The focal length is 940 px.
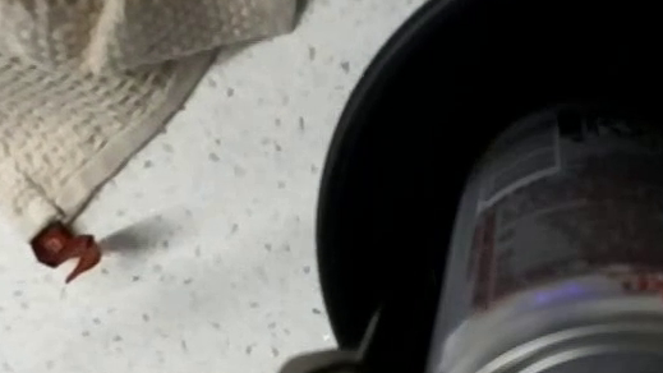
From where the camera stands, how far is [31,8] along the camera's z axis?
19.3 centimetres

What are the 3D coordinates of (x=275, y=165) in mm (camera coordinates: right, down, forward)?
(-14, -5, 244)

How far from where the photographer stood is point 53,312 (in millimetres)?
281

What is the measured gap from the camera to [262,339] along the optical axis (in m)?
0.262

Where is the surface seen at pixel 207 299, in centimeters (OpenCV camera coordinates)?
(-3.4, 3.1, 26.3)

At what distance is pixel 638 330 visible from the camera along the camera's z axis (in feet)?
0.390

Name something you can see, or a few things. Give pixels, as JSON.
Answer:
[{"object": "can", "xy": [604, 233]}]

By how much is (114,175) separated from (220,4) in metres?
0.065

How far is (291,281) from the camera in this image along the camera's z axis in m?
0.253

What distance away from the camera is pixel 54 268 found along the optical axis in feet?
0.865

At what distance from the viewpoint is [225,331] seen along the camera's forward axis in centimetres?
26.5

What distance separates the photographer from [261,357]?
0.865ft
